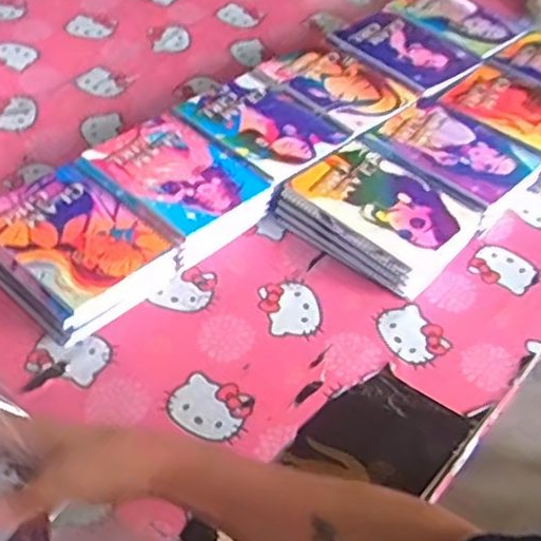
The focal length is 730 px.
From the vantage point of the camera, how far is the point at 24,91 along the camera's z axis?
112.0cm

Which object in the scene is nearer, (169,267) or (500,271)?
(169,267)

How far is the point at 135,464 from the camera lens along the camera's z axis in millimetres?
457

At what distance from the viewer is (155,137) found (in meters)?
0.985

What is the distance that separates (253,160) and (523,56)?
60.3cm

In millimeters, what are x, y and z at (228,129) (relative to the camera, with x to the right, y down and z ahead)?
(-59, -193, 1026)

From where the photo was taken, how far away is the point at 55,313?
767mm

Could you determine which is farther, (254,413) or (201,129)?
(201,129)

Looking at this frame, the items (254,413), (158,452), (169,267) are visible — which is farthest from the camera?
(169,267)

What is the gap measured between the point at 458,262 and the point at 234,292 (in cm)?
30.4

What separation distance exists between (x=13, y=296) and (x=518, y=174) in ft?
2.303

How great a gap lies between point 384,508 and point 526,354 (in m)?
0.467

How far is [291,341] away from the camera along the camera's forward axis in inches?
32.89

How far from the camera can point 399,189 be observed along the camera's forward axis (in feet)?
3.237

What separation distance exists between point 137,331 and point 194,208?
0.570 feet

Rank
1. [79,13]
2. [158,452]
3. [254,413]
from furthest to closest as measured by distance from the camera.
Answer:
[79,13]
[254,413]
[158,452]

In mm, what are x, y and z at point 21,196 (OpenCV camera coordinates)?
(-296, -88, 862)

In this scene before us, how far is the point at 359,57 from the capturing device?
123.5cm

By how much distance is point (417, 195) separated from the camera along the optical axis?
983 mm

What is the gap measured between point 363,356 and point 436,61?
2.028 ft

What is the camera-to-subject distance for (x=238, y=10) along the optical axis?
138.8cm

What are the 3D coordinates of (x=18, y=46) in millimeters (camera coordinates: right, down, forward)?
(-403, -357, 1175)

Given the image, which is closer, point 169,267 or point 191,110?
point 169,267
